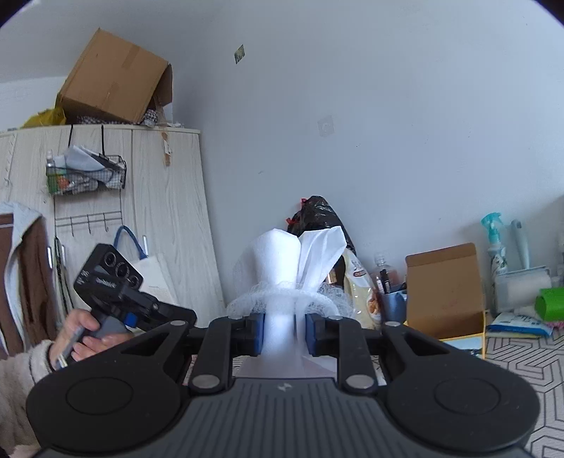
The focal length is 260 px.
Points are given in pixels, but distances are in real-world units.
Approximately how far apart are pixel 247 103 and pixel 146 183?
59.6cm

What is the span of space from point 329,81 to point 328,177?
305 mm

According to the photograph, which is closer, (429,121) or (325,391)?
(325,391)

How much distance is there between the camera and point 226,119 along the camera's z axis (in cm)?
109.7

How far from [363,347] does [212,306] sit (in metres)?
1.222

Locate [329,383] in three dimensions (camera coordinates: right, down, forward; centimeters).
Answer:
(1.0, 3.3, 5.7)

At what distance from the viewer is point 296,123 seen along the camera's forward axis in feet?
2.630

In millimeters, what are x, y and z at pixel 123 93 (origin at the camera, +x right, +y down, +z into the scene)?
(-794, -735, 947)

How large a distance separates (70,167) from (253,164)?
756 mm

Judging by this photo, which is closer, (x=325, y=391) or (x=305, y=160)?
(x=325, y=391)

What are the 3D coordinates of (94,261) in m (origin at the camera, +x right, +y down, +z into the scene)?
(-0.235, 0.020, 0.262)

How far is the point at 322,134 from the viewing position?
0.733 m

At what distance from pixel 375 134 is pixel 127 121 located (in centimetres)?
116.1

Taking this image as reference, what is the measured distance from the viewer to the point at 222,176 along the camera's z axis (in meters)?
1.172

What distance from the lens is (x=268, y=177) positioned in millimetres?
936

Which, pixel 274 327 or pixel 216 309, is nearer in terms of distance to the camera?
pixel 274 327

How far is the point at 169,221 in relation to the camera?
1.156m

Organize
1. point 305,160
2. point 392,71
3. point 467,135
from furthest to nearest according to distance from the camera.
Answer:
point 305,160
point 392,71
point 467,135

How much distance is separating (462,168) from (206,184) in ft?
3.830

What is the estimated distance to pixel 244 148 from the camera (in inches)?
40.31

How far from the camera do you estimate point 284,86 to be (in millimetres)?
813

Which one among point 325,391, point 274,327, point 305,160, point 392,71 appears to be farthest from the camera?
point 305,160

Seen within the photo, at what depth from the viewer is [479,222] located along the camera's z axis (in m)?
0.447
